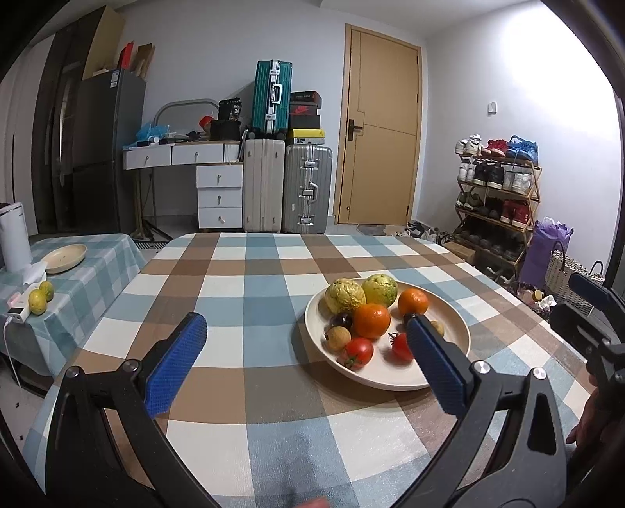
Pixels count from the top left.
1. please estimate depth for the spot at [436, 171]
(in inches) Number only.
87.3
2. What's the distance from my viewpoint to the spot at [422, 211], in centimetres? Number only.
250.6
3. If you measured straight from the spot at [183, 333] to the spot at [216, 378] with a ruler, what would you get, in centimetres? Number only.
13.8
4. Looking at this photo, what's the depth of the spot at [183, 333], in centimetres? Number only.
8.6
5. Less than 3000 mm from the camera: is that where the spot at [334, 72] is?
yes
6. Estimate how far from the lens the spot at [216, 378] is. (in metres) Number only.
0.188
